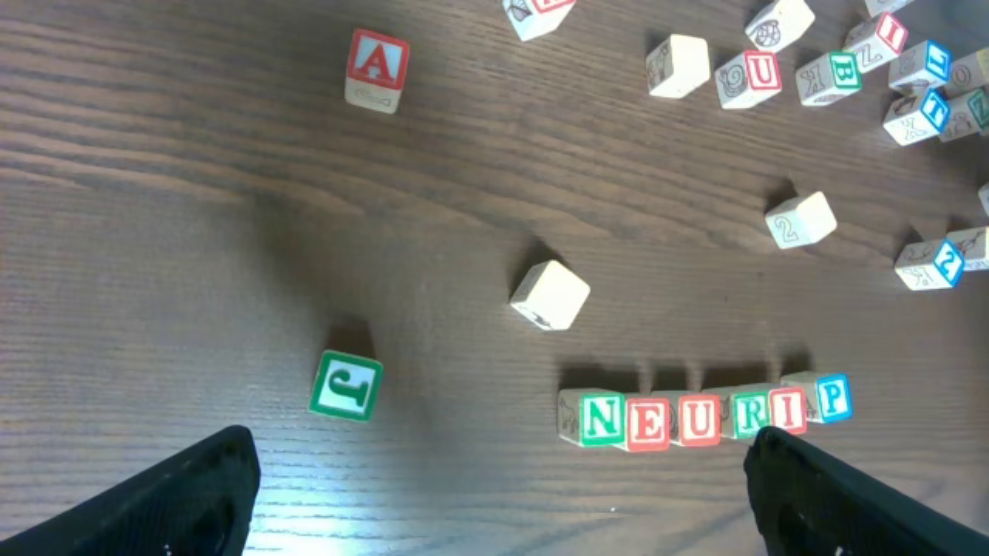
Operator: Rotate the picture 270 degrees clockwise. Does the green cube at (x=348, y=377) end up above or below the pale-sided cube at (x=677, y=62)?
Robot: below
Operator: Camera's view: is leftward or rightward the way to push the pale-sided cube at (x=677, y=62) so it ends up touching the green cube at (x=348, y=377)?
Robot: leftward
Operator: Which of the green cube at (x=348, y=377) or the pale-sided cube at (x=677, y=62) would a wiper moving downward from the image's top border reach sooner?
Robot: the pale-sided cube
